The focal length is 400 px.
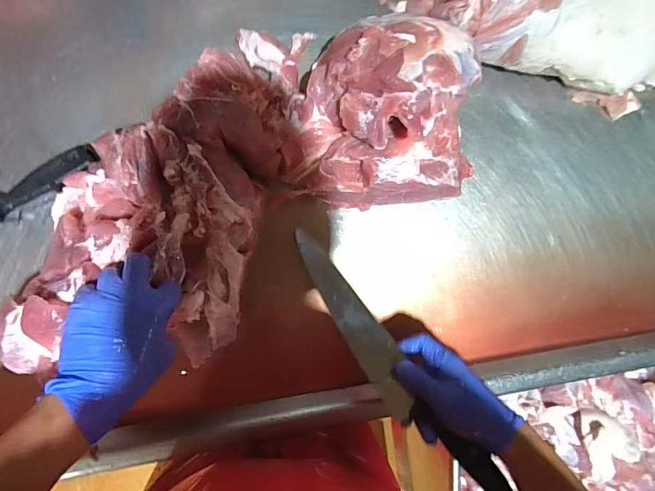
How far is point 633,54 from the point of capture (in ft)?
1.631

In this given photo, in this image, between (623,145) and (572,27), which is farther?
(623,145)

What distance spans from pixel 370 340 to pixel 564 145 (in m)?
0.391

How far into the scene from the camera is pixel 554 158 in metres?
0.559

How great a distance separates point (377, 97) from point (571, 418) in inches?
34.91

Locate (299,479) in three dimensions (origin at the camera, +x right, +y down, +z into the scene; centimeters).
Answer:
(-2.8, 23.3, 40.4)

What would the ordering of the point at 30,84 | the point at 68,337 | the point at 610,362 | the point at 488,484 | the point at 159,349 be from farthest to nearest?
the point at 610,362 → the point at 30,84 → the point at 488,484 → the point at 159,349 → the point at 68,337

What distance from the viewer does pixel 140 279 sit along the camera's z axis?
36.1cm

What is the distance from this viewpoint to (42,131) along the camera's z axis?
0.457 m

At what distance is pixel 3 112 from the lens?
452 millimetres

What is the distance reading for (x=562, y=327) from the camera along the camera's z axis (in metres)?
0.557

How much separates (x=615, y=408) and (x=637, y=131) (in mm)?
695

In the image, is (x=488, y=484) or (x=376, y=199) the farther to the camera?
(x=376, y=199)

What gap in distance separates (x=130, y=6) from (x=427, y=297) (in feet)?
1.726

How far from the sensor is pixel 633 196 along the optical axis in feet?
1.885

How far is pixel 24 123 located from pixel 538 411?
1.060m

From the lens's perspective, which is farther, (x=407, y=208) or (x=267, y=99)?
(x=407, y=208)

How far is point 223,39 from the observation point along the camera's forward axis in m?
0.493

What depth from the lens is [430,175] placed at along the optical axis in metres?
0.466

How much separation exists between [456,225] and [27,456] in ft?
1.617

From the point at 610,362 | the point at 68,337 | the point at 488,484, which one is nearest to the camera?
the point at 68,337

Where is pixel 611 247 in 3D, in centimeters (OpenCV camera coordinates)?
(40.3, 0.3, 57.0)

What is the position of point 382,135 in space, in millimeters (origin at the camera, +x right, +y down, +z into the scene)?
(59, -120, 432)
